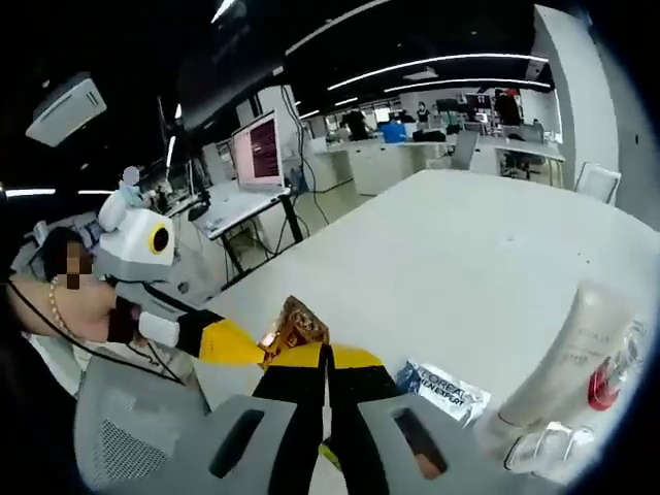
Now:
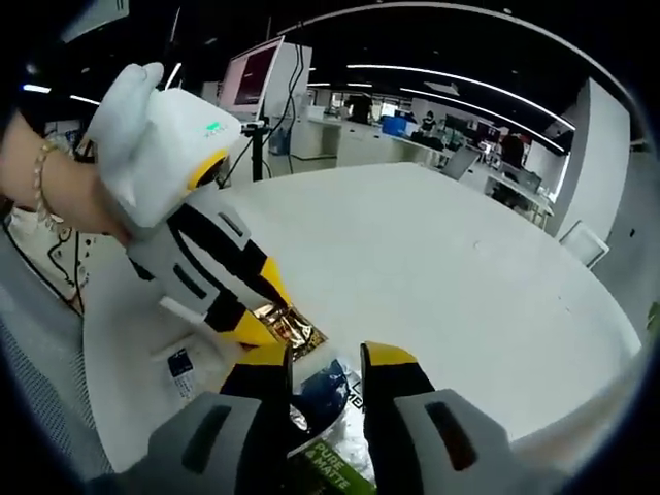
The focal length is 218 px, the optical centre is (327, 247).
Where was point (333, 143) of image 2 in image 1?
[345, 167]
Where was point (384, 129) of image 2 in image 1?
[386, 138]
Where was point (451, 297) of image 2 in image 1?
[478, 293]
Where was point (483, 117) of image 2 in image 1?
[467, 86]
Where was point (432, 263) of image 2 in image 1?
[460, 270]
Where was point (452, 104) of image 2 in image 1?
[436, 86]
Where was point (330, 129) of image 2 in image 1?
[338, 155]
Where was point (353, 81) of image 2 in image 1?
[339, 101]
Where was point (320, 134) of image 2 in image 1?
[330, 163]
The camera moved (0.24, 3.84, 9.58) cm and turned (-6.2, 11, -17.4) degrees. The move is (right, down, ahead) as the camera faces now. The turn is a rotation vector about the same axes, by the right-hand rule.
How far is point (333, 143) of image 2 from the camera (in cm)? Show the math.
Match in image 1: (345, 167)
Lens distortion: too large to triangulate
Depth by eye: about 343.1 cm
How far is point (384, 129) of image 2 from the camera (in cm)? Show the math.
Match in image 1: (386, 138)
Lens distortion: too large to triangulate
Depth by eye: about 236.5 cm
